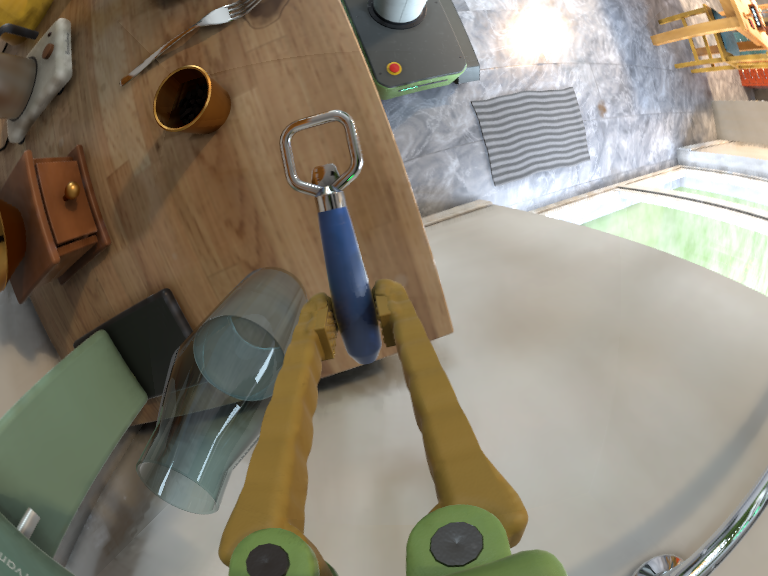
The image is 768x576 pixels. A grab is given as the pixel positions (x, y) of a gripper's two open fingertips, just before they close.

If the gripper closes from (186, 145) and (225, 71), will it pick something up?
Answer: Yes

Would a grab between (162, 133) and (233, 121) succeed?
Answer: Yes

